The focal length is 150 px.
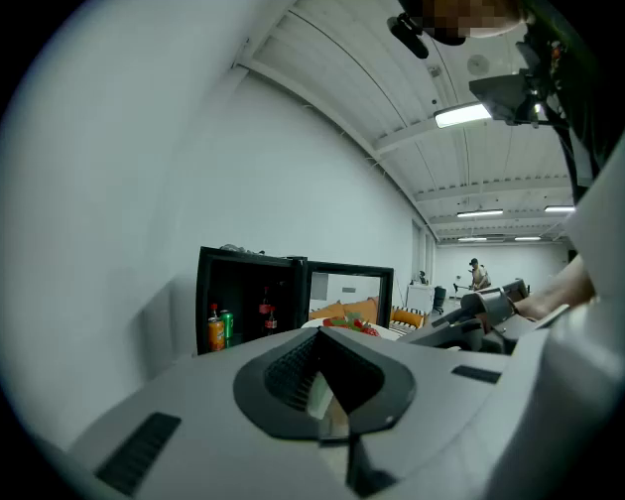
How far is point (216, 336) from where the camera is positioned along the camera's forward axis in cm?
45.5

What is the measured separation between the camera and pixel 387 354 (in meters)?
0.060

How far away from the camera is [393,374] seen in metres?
0.045

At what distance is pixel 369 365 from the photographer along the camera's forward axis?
0.188 ft

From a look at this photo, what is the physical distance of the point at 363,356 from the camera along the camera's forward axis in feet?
0.205

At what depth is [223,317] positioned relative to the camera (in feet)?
1.796

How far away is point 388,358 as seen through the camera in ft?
0.186
